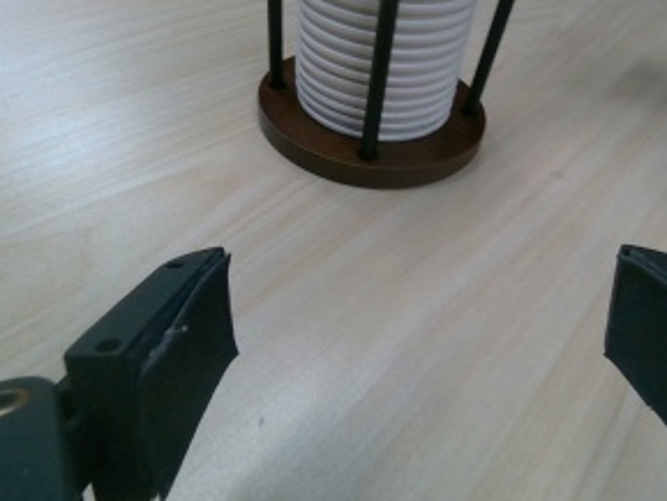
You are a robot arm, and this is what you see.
Looking at this photo, what's the depth of pixel (116, 125) in inches? about 8.6 in
Compute the norm of the vector from pixel (444, 75) to pixel (68, 317). Give it in inches. about 6.3 in
Of pixel (68, 317) and pixel (91, 455), which sits deeper in the scene? pixel (68, 317)
